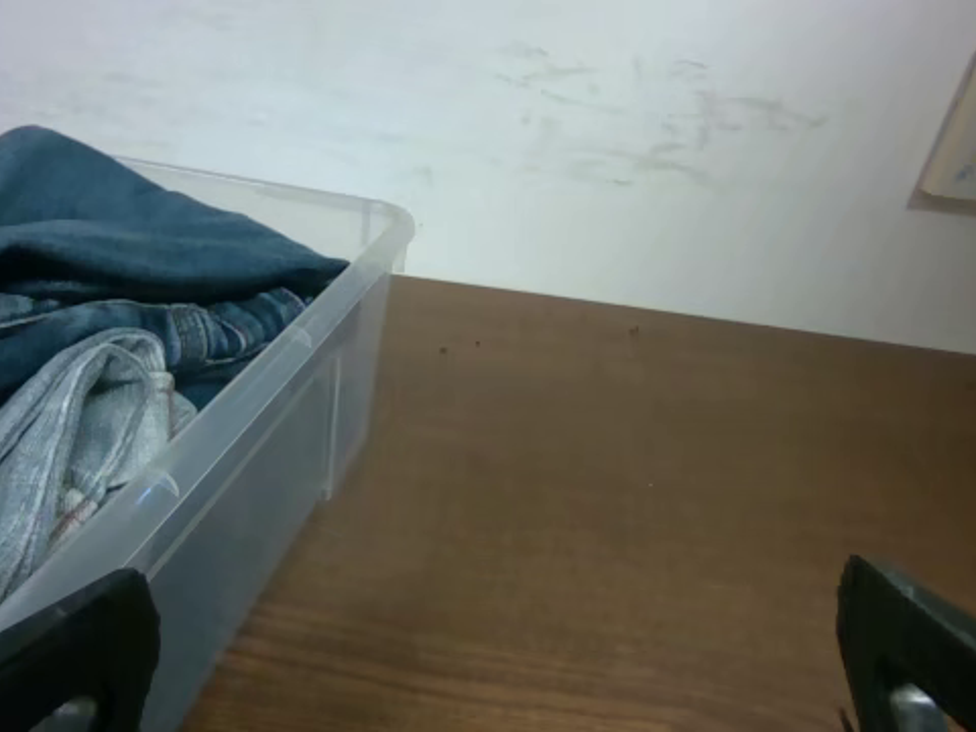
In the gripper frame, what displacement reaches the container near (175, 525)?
73 millimetres to the left; 32 millimetres down; 58 millimetres forward
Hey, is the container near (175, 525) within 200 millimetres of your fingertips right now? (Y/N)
Y
